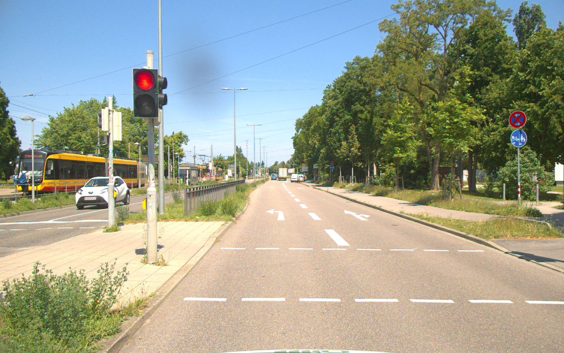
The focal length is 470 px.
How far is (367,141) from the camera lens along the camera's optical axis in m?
41.2

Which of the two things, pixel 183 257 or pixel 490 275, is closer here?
pixel 490 275

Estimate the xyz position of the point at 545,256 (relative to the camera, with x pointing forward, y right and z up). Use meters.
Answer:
(8.94, 4.88, -1.49)

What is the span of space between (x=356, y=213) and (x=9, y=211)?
14361mm

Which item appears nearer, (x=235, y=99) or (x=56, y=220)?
(x=56, y=220)

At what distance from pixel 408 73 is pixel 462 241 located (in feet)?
74.0

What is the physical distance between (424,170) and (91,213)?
31.0 metres

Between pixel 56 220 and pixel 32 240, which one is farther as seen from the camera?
pixel 56 220

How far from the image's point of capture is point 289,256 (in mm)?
8837

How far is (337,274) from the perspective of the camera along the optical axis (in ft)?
24.1

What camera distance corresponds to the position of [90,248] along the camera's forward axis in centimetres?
912

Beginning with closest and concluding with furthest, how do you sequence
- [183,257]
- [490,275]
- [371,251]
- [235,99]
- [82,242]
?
[490,275], [183,257], [371,251], [82,242], [235,99]

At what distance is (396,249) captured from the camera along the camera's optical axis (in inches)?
388

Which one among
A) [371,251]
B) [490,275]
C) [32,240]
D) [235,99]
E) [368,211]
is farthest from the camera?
[235,99]

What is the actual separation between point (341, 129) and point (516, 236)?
48699mm

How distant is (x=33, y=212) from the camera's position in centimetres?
2138

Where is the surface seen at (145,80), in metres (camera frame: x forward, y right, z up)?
(7.47, -2.22, 1.40)

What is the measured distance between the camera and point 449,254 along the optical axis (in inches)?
365

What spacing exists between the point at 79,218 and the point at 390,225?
11.7 metres

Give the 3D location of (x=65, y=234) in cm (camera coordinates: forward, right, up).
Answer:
(1308, -608, -160)

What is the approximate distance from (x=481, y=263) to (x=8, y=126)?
79.7 meters

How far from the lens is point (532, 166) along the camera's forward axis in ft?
89.4

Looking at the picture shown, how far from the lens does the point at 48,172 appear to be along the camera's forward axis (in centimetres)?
3729
